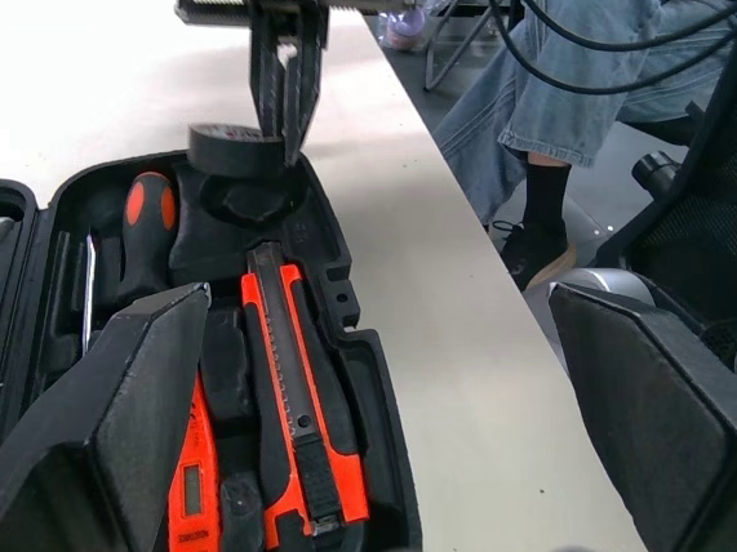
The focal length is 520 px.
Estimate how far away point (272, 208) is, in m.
0.272
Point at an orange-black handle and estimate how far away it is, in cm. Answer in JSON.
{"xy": [151, 222], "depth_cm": 25.7}
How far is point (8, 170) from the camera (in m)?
0.303
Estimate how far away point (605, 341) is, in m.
0.082
